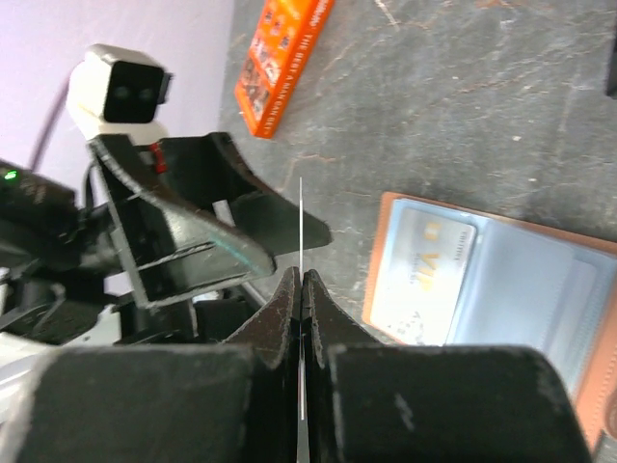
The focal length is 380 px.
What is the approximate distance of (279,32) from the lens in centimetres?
40.5

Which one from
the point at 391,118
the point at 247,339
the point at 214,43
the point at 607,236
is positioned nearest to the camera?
the point at 247,339

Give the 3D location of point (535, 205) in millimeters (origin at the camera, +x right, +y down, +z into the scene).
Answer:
(123, -14, 201)

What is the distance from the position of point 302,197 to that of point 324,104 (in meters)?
0.09

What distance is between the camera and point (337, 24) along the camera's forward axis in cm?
35.7

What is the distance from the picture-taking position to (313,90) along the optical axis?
387 mm

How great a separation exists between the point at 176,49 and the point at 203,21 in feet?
0.22

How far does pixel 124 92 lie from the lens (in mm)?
238

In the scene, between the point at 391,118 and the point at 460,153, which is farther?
the point at 391,118

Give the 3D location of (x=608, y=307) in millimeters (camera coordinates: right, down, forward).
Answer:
(139, 34, 172)

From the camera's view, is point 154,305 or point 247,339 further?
point 154,305

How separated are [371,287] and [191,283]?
140 mm

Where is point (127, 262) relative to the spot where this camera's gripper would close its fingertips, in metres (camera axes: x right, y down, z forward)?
(-0.098, -0.001, 0.061)

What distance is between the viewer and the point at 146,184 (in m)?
0.20

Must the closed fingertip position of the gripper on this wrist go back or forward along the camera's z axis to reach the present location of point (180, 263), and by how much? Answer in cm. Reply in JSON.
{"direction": "forward", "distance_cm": 6.3}

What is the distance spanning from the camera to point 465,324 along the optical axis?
223mm

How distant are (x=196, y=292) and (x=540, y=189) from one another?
193 mm

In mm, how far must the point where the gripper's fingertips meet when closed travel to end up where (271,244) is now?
121

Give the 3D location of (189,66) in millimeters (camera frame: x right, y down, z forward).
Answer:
(-200, -284, 639)

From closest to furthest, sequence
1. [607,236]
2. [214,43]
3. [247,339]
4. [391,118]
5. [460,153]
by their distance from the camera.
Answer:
[247,339] → [607,236] → [460,153] → [391,118] → [214,43]

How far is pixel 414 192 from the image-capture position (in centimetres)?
27.3

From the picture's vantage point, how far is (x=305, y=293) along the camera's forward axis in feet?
0.38

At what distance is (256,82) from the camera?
446 mm

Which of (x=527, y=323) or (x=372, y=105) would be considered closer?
(x=527, y=323)

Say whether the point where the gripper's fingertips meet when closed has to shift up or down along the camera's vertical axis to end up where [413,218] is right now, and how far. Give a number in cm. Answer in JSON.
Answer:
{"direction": "up", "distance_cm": 2.7}

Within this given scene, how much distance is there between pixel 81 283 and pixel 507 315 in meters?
0.31

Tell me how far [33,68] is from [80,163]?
14.3cm
